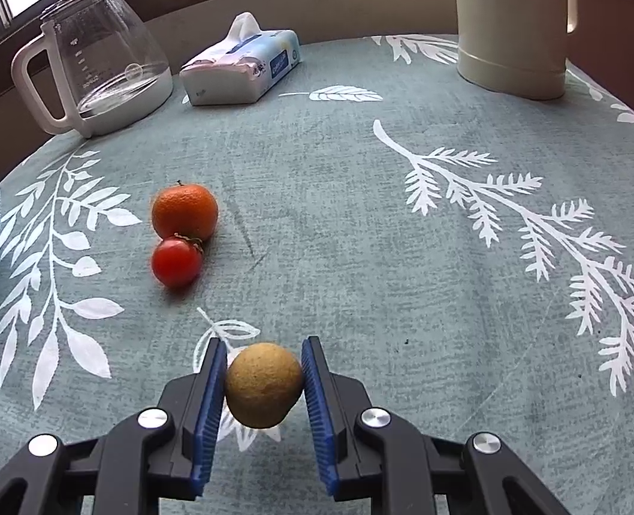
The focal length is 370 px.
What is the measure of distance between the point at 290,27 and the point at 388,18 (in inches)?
6.35

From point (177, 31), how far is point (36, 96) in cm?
30.2

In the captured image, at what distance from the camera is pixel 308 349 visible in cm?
11.2

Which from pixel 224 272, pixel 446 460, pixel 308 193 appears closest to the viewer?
pixel 446 460

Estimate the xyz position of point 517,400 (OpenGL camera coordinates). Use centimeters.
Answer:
(8.0, -5.5, -12.1)

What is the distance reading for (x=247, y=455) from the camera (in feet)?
0.405

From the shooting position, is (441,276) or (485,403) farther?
(441,276)

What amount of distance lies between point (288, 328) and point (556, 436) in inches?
4.94

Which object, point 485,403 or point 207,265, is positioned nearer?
point 485,403

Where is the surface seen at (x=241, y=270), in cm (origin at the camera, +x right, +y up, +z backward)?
(-4.0, -0.7, -19.3)

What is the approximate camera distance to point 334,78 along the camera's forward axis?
1.187ft

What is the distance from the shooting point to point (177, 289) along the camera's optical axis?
190 millimetres

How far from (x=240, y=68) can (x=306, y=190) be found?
0.613ft

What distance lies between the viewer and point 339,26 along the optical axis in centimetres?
51.3

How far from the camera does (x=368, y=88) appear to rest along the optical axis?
0.326m

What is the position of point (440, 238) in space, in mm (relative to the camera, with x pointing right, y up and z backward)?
(65, 10, -185)

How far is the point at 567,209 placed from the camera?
185 millimetres

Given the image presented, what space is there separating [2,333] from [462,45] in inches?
19.13

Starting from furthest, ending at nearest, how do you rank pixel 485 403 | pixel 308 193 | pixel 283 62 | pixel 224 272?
pixel 283 62 > pixel 308 193 > pixel 224 272 > pixel 485 403

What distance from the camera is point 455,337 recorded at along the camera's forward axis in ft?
0.477

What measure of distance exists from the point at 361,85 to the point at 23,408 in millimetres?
376

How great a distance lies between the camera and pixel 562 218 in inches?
7.14

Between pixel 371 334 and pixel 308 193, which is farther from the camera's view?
pixel 308 193
